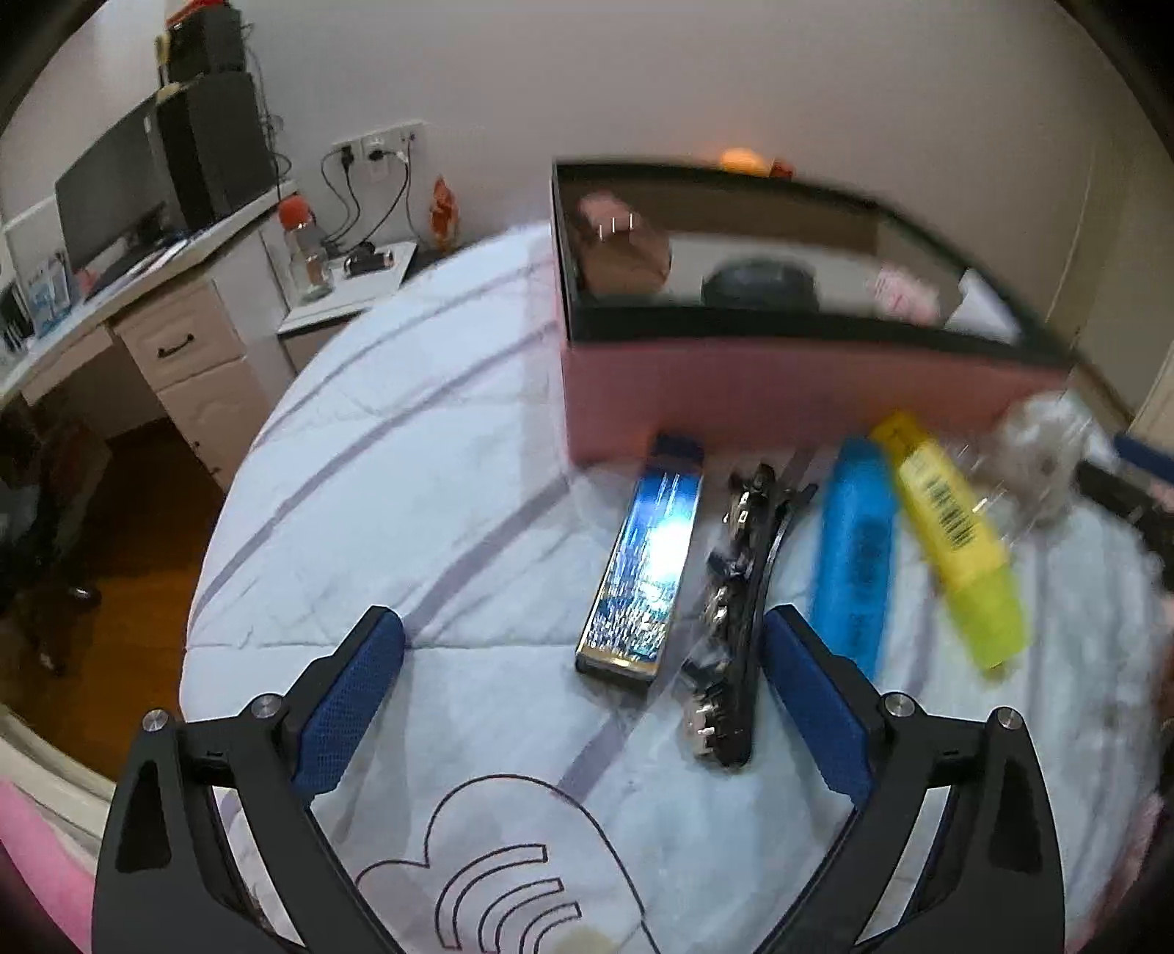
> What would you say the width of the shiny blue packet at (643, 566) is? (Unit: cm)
About 1.9 cm
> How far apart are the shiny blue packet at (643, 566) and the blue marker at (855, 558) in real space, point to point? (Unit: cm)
About 6.1 cm
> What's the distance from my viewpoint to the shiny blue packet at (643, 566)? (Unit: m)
About 0.111 m
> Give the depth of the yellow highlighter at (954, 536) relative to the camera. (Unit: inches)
About 4.2 in
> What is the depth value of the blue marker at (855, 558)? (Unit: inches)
About 4.2 in
